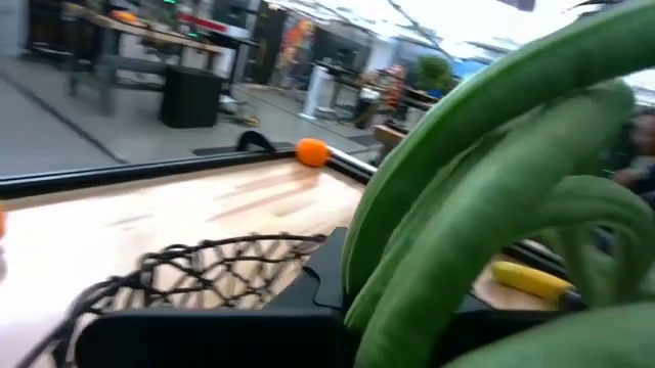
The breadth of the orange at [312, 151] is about 8cm.
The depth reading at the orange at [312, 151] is 79cm.
